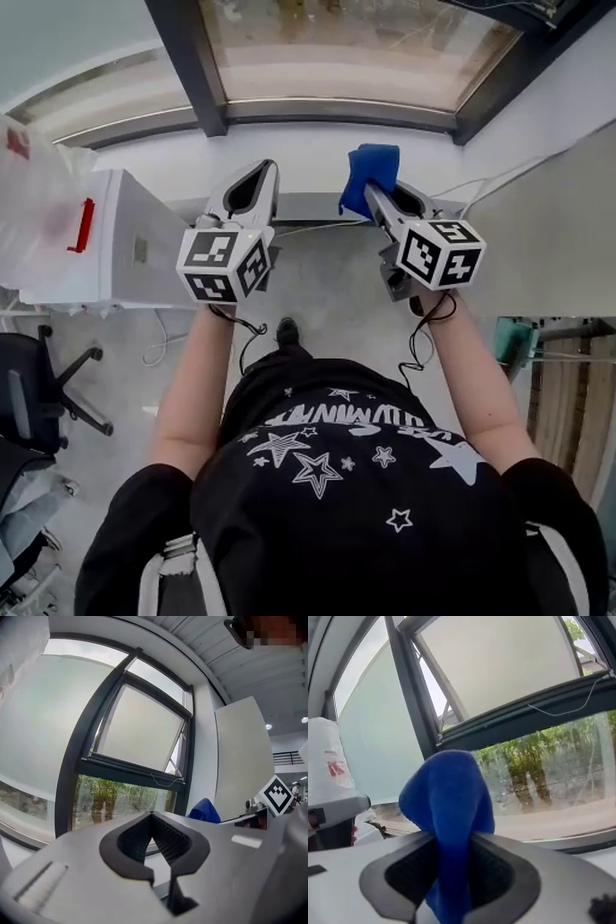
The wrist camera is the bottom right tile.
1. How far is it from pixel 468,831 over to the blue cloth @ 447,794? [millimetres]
29
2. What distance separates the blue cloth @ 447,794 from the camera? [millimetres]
95
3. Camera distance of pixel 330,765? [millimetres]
364
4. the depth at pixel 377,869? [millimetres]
48
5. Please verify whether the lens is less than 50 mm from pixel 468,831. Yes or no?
No.
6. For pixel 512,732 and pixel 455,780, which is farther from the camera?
pixel 512,732
